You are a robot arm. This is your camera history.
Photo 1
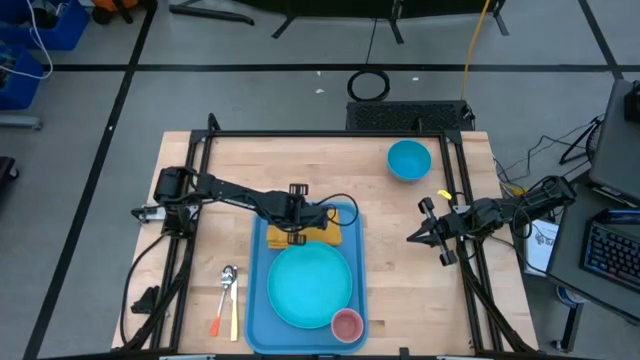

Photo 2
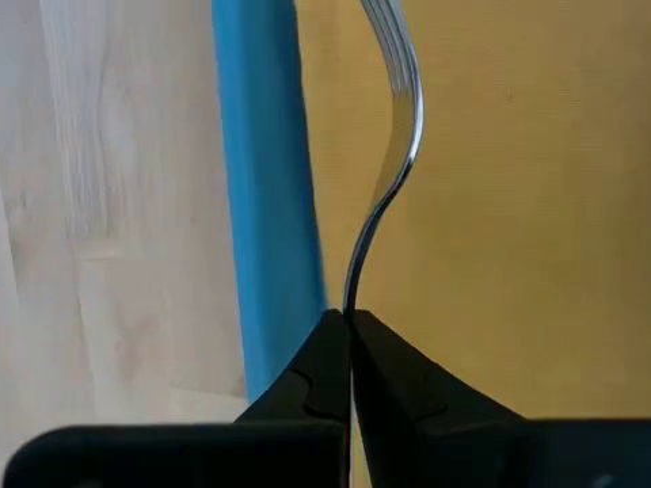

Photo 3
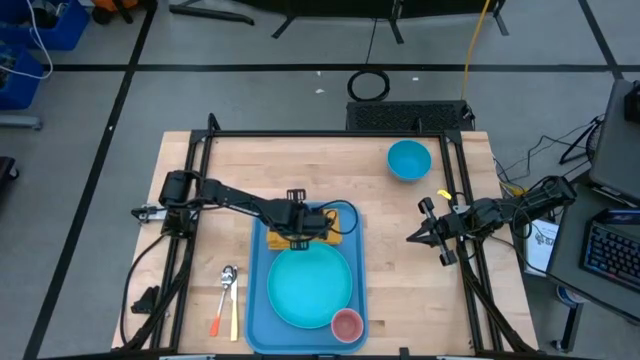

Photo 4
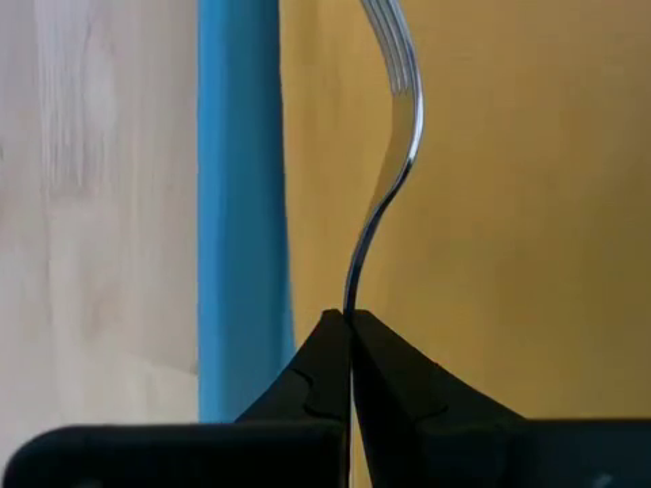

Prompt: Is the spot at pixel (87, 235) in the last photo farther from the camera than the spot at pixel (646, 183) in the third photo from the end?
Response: yes

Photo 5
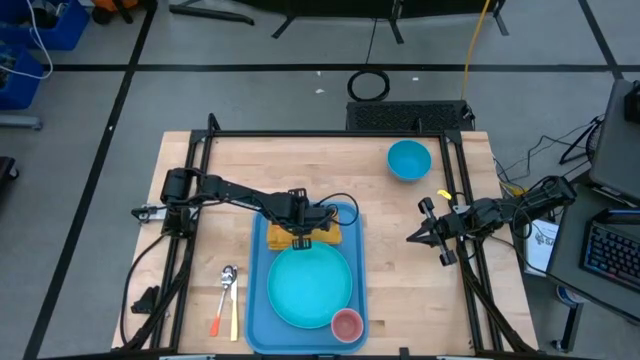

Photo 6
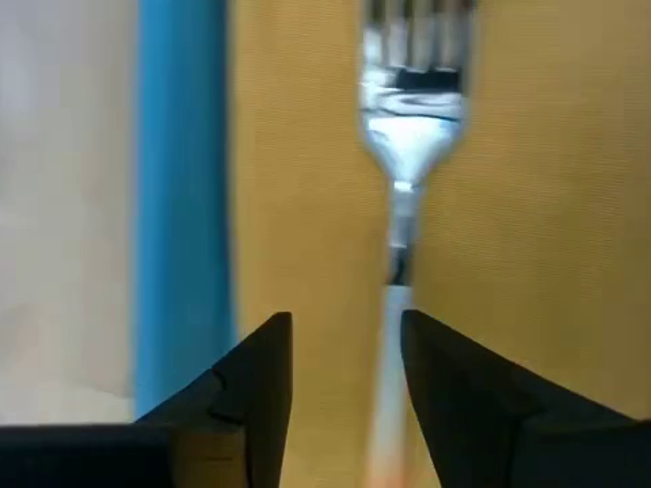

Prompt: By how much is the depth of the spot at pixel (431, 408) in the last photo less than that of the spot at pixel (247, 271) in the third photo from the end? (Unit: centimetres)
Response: 4.6

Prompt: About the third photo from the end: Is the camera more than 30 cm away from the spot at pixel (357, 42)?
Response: no

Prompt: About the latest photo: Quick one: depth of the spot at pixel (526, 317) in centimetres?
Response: 11.4

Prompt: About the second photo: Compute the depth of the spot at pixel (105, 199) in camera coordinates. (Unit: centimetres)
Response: 18.9

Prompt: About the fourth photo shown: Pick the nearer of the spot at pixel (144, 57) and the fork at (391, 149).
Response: fork at (391, 149)

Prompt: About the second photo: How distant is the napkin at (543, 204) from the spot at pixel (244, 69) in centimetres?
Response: 9.2

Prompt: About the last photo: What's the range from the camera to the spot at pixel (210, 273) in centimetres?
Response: 13.2

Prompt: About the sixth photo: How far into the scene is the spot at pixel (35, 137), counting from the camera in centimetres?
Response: 15.1

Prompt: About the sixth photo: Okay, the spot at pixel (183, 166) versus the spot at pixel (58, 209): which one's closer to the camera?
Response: spot at pixel (183, 166)

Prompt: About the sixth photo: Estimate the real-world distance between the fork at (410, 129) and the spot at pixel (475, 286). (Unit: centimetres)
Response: 4.4

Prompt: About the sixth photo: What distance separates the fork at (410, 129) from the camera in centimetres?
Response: 11.3

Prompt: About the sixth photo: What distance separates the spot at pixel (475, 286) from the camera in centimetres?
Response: 11.6

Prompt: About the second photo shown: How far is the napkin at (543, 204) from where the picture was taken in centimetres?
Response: 12.1

